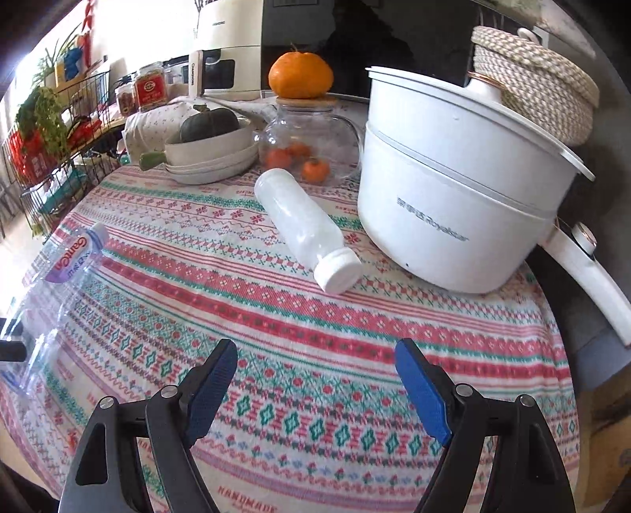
If this photo were printed as a transparency, would the white electric cooking pot at pixel (463, 184) appear on the left or right when viewed face-up?
right
Would the white electric cooking pot at pixel (463, 184) sit on the left once the photo is rotated through 180 degrees?
yes
